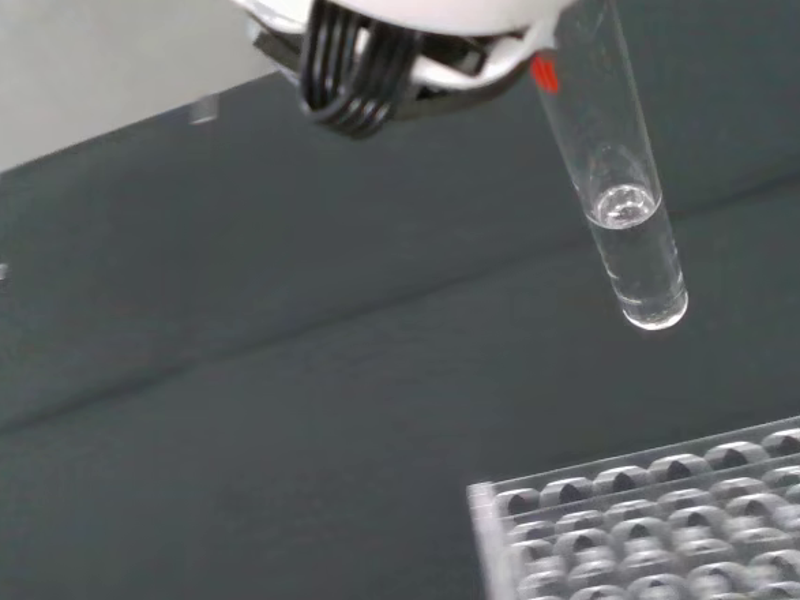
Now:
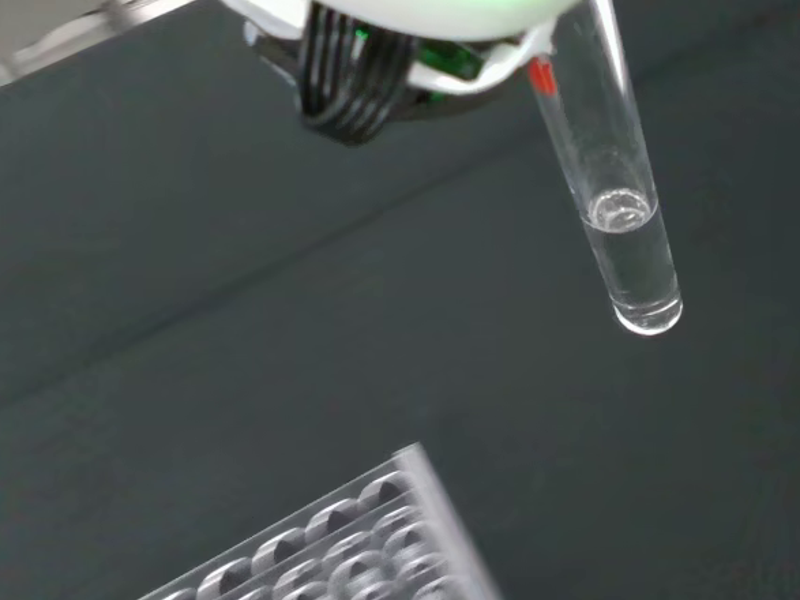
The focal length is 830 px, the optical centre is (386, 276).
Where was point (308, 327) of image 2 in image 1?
out of view
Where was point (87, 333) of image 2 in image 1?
hidden
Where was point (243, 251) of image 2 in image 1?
[787, 152]
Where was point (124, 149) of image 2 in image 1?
[655, 43]
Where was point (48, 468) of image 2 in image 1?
[586, 315]
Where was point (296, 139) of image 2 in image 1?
out of view
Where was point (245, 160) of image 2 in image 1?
[790, 63]
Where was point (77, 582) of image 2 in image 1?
[618, 416]
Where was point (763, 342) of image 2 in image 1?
out of view
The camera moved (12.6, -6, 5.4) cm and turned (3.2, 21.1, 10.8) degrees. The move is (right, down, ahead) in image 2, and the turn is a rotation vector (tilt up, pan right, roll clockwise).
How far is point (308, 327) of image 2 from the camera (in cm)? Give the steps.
Same point in image 1: out of view, so can't triangulate
Depth by eye ~ 50.7 cm
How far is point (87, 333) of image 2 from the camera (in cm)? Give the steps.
Same point in image 1: hidden, so can't triangulate
Depth by eye ~ 53.1 cm
